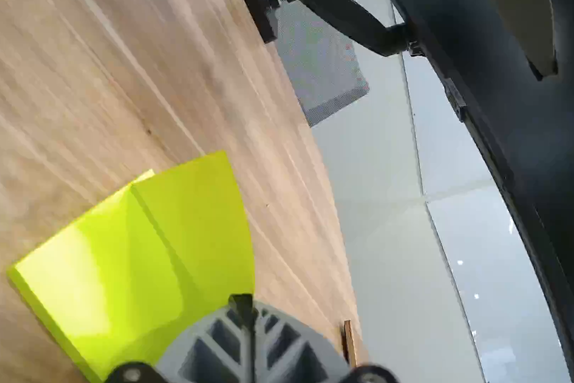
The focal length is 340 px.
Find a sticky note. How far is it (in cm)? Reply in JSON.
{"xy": [195, 222], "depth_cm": 13.0}
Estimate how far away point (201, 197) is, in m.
0.13
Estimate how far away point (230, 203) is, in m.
0.13
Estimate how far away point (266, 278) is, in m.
0.27
